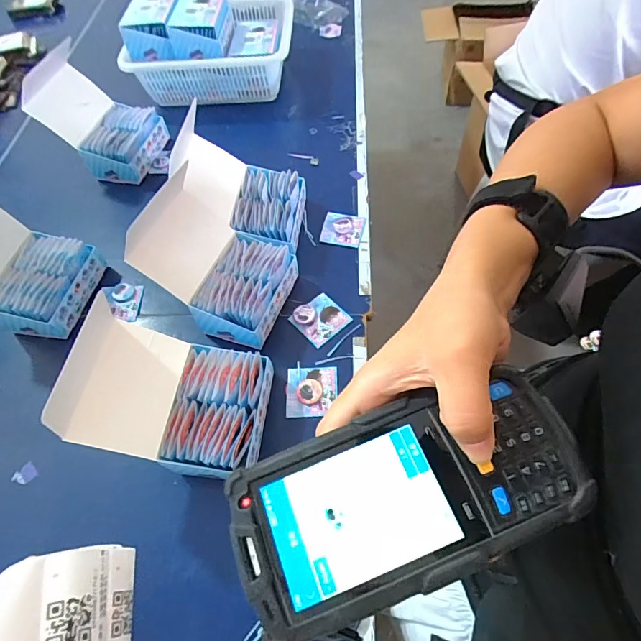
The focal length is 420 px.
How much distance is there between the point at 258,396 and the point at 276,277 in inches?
6.65

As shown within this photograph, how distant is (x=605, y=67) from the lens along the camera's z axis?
766 mm

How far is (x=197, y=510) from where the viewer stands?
492mm

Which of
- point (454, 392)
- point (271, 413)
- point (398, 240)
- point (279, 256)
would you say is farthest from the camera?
point (398, 240)

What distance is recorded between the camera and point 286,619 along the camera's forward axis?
0.537 ft

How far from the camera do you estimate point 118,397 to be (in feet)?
1.513

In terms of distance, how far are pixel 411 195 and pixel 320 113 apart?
2.958 ft

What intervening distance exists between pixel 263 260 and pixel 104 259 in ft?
0.943

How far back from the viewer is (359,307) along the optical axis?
2.061ft

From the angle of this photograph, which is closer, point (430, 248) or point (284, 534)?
point (284, 534)

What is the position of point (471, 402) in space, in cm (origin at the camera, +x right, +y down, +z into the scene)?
(6.0, 3.2, 16.6)

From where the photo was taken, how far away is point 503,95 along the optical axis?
2.954ft

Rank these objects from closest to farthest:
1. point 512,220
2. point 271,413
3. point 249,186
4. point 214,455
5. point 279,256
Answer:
point 512,220 → point 214,455 → point 271,413 → point 279,256 → point 249,186

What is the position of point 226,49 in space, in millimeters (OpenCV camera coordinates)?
(-196, -568, 873)

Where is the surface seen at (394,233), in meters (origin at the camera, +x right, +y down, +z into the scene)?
(0.283, -0.330, 1.590)

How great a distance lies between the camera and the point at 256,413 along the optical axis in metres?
0.504

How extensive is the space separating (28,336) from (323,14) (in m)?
1.029

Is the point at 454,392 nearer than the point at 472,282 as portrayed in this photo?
Yes

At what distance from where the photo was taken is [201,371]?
1.698 feet

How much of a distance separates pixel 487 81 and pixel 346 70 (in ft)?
2.298

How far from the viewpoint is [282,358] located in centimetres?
58.0

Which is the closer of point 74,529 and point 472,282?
point 472,282

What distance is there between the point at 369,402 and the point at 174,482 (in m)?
0.406
